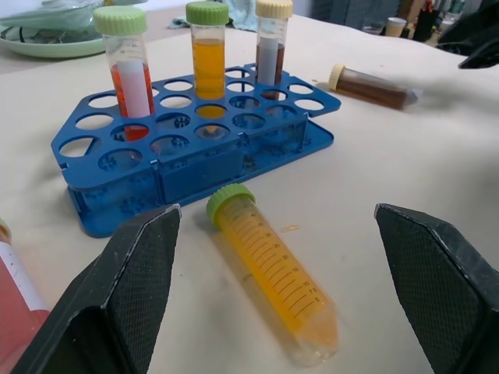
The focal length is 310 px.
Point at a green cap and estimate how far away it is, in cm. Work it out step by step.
Location: (205, 13)
Edges: (186, 13), (228, 13)
Size in pixels = 228 − 186 = 42 px
Actual size ≈ 3.2 cm
Depth = focal length × actual size ÷ size in pixels = 310 × 3.2 ÷ 42 = 23.6 cm
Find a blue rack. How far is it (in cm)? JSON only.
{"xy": [189, 155], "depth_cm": 20.9}
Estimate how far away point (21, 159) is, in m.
0.261
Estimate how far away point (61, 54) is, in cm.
44.6
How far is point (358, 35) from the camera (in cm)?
66.3
